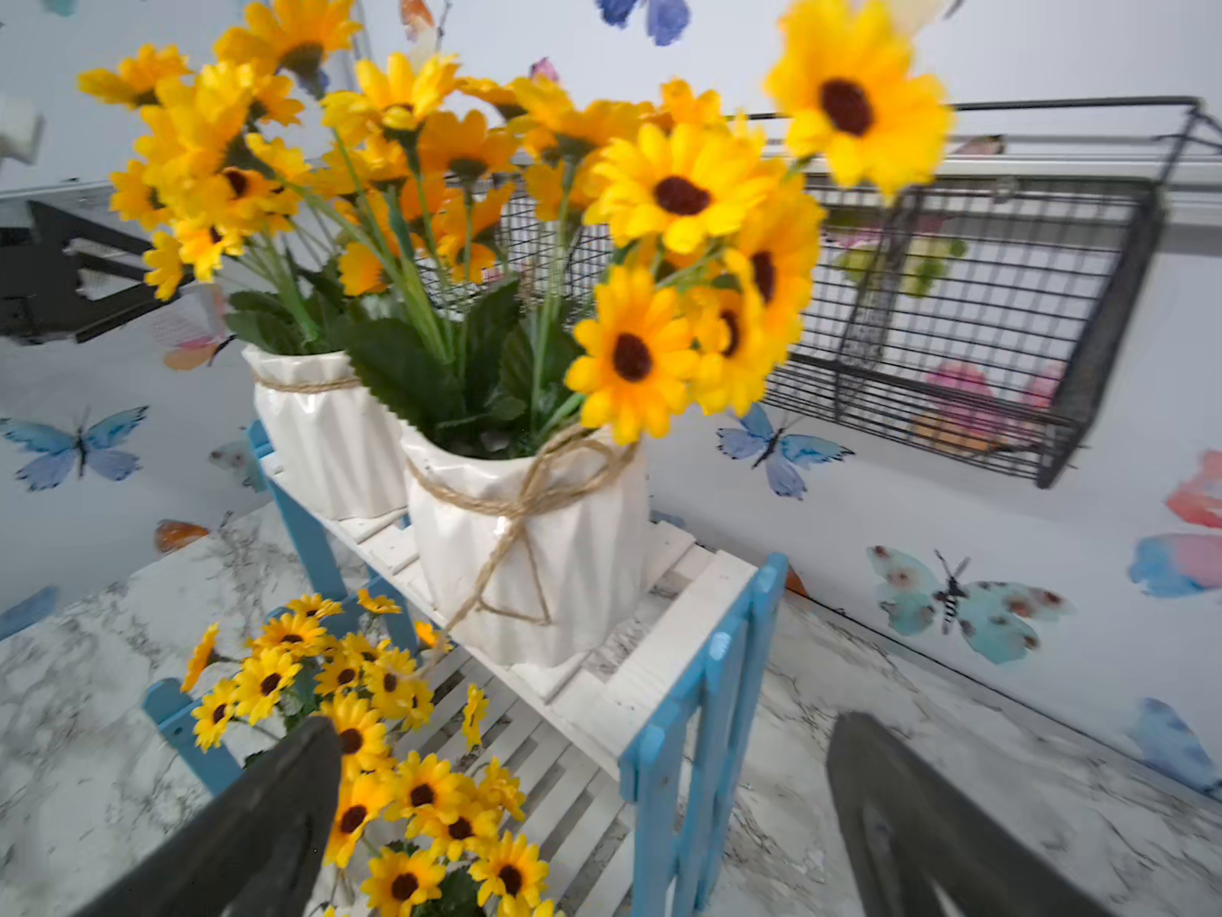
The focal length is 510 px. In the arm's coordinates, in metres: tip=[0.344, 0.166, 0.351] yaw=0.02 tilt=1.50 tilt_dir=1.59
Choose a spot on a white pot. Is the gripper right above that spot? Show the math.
White pot: at (591, 536)
Where the gripper would land: below the picture
Gap right in the picture ≈ 0.004 m
Gap up in the picture ≈ 0.071 m
Picture right, in the arm's axes = (cos(yaw), sin(yaw)) = (cos(0.02), sin(0.02)) = (1.000, 0.020)
Picture up, in the arm's axes = (-sin(yaw), cos(yaw)) = (-0.020, 1.000)
Move = gap right × picture right + gap up × picture up = 0.004 × (1.000, 0.020) + 0.071 × (-0.020, 1.000) = (0.003, 0.071) m
Target = tip + move = (0.344, 0.166) + (0.003, 0.071) = (0.347, 0.237) m
Length of the move = √(0.003² + 0.071²) = 0.071 m
Lined up (within 0.02 m)? 0.071 ≥ 0.02, so no
